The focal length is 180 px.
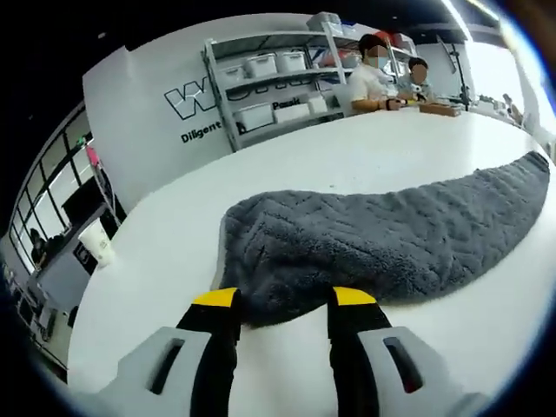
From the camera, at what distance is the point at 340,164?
327 millimetres

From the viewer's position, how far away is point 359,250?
0.108 m

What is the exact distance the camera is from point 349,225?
12.9cm

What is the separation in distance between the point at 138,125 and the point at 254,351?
2543 millimetres

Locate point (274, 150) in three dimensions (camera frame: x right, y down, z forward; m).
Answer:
(-0.023, -0.180, 0.559)

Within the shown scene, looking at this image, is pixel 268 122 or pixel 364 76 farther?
pixel 268 122

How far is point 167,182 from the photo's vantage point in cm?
205.5

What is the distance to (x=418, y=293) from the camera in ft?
0.284

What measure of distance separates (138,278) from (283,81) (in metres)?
2.761

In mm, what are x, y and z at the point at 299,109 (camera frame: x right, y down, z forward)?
(225, -1246, 2077)

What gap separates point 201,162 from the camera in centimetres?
218.3

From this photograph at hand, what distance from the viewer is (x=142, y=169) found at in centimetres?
181.3

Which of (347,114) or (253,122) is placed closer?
(347,114)

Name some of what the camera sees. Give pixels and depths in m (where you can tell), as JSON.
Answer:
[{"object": "white table", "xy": [175, 261], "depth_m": 0.208}, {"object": "white cup", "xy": [98, 243]}, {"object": "grey towel", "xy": [391, 239], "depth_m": 0.113}]

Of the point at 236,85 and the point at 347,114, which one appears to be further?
the point at 236,85

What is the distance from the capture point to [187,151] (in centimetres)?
204.5

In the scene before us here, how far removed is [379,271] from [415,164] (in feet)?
0.852

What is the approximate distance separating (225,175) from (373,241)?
434mm
